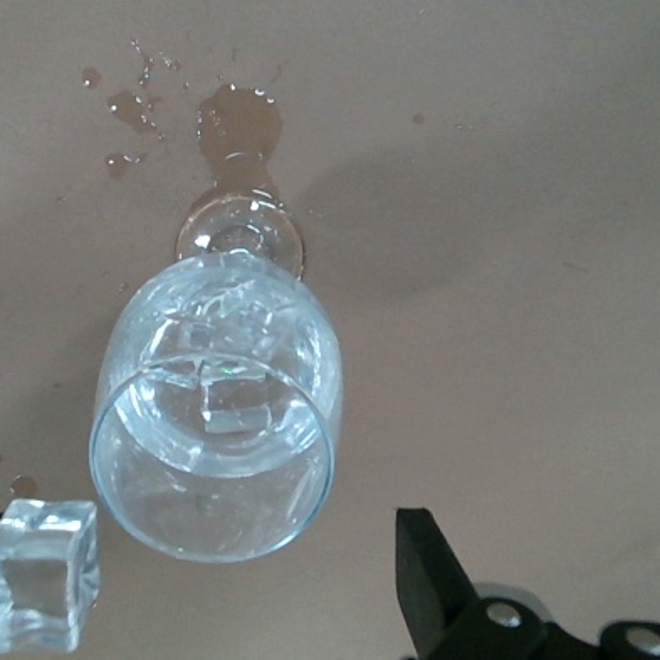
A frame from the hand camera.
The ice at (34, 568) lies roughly 1.7 inches from the fingertips.
